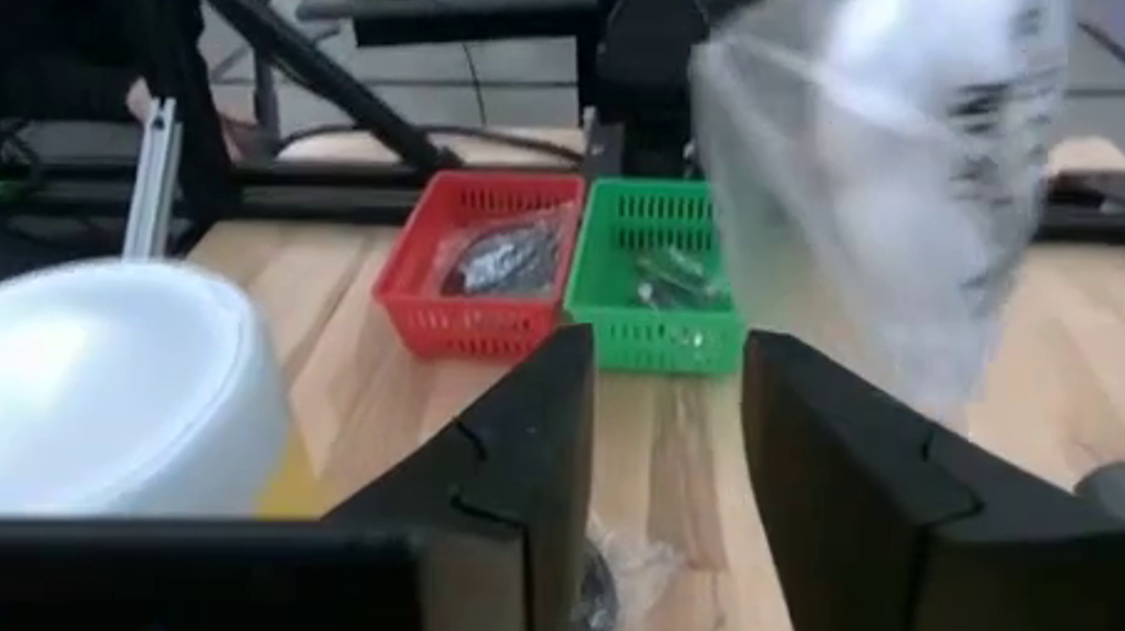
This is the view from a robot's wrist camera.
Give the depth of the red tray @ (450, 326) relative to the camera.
Estimated at 48.9 cm.
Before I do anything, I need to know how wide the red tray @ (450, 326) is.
Looks like 11.5 cm.
